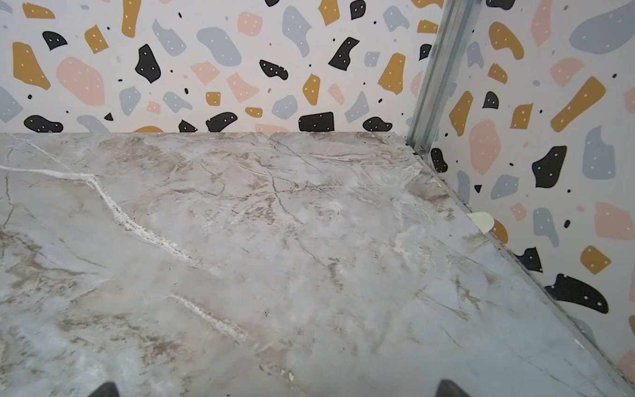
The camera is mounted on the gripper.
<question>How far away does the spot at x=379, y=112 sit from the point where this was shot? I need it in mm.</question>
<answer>521 mm</answer>
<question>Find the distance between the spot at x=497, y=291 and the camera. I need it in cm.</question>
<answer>27.7 cm</answer>
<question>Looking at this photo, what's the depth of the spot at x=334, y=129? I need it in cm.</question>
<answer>51.7 cm</answer>
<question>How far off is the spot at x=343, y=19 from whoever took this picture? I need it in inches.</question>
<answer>17.3 in</answer>
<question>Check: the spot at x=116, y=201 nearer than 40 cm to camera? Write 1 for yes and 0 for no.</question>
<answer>1</answer>
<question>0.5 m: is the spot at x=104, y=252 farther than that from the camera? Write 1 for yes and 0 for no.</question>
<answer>0</answer>
